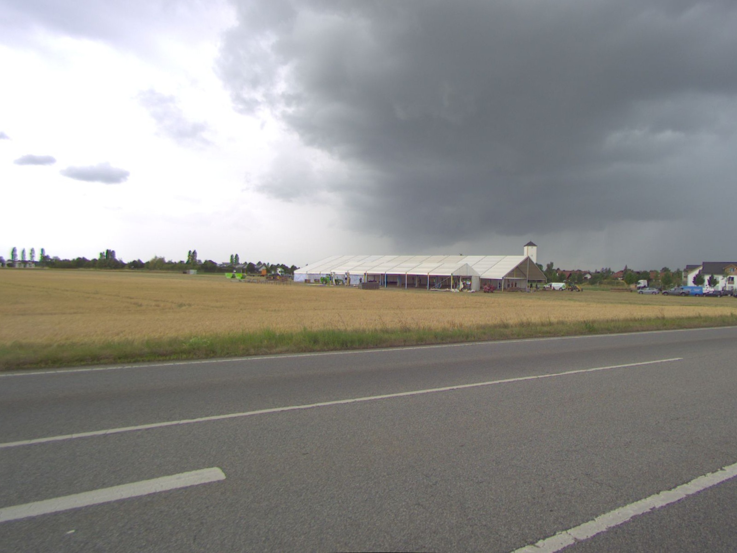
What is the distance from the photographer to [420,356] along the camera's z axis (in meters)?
9.06

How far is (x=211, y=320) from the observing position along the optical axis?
15.2 m

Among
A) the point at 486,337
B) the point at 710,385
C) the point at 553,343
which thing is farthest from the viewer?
the point at 486,337

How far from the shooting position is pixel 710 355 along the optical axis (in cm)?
957

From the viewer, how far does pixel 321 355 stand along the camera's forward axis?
9.02 meters

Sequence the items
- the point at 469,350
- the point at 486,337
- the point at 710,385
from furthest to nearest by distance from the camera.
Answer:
the point at 486,337 > the point at 469,350 > the point at 710,385

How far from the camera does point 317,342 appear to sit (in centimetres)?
1044

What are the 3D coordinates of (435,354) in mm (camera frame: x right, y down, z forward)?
(1400, 1550, 9411)

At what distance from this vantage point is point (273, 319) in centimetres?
1588

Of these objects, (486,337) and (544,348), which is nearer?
(544,348)

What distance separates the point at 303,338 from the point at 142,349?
10.7ft

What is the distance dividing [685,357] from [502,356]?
394 cm

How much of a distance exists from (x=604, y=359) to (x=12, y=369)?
1047cm

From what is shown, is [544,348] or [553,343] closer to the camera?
[544,348]

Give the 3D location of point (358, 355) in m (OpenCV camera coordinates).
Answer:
(-0.20, 1.53, 9.24)

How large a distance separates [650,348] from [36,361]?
1261cm

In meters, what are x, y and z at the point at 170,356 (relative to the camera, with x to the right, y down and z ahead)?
(-3.71, 1.45, 8.66)

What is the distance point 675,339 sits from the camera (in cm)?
1252

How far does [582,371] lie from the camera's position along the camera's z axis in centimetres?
766

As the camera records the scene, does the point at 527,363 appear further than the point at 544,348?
No

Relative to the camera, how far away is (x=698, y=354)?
968cm

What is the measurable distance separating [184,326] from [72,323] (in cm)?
309

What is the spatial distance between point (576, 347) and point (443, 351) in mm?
3346
